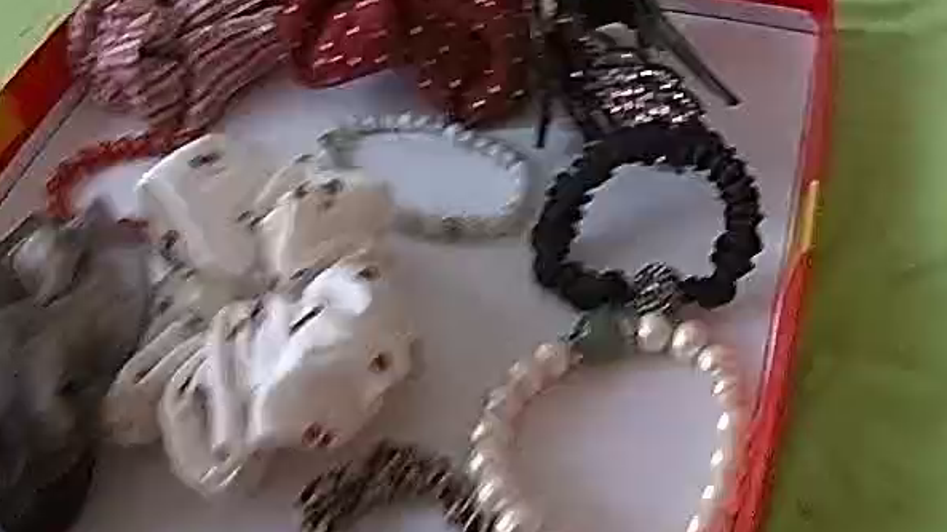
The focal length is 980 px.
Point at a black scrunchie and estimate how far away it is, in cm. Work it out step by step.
Location: (684, 147)
Opposite edges: (538, 216), (762, 216)
Apparent span = 762 - 538 = 224 px
True span ≈ 5.7 cm
Depth = focal length · true span / apparent span = 980 · 5.7 / 224 = 24.9 cm
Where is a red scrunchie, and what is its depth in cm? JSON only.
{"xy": [444, 16], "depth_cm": 28.2}
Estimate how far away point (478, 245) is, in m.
0.263
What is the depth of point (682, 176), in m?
0.270
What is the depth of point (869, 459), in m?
0.222
